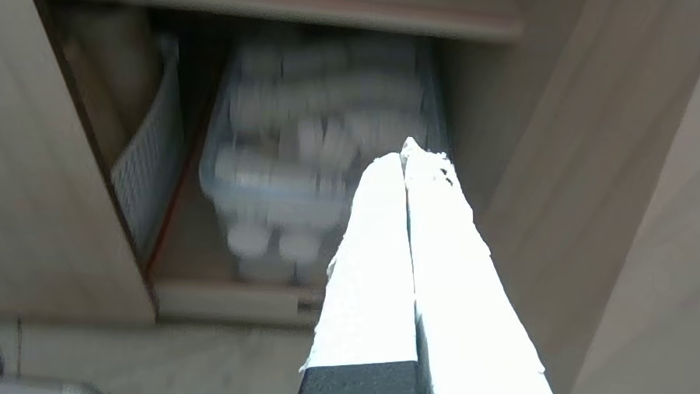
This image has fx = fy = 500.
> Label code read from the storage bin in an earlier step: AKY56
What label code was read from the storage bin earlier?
The label code read from the storage bin was AKY56.
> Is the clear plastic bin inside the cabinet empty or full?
The clear bin is full of pale, rounded items.
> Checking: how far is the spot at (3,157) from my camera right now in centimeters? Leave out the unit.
46.8
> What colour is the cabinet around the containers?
The cabinet is a light brown, wood-like colour.
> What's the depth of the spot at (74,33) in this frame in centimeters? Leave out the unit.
60.7
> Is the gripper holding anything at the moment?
Nothing that can be seen
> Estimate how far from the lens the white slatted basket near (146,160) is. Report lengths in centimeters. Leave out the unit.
69.3
